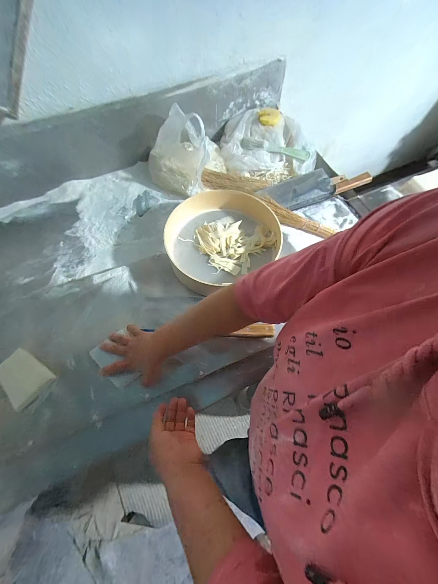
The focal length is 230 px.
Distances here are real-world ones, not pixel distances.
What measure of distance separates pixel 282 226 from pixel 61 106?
651 millimetres

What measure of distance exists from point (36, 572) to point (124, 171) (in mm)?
1558

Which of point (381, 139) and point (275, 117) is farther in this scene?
point (381, 139)

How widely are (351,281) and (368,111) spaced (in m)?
1.358

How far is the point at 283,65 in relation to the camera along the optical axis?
703 mm

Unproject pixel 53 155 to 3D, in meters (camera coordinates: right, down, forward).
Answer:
(-0.467, -0.386, 0.640)

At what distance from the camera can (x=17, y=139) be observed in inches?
22.31

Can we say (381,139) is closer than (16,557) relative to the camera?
No

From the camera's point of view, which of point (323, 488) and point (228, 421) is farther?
point (228, 421)

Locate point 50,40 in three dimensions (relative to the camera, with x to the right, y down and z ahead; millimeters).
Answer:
(-355, -529, 478)

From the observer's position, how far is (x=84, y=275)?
62.1 centimetres

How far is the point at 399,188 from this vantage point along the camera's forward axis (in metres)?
1.193

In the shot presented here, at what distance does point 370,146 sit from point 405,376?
1.629 meters

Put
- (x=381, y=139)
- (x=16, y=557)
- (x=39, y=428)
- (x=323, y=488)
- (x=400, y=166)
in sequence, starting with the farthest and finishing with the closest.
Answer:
(x=400, y=166) → (x=381, y=139) → (x=16, y=557) → (x=39, y=428) → (x=323, y=488)

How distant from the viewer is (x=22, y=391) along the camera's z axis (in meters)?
0.487

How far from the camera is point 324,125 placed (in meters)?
1.048

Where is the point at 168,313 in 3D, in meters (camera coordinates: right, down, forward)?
(-0.127, 0.054, 0.568)

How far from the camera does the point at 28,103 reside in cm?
55.1

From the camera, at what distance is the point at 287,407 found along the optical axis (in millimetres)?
241

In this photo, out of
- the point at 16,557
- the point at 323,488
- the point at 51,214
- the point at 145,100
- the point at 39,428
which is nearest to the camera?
the point at 323,488

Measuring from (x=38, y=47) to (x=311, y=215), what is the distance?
754 mm

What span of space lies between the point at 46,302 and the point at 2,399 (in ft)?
0.725

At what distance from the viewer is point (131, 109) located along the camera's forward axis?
0.639m
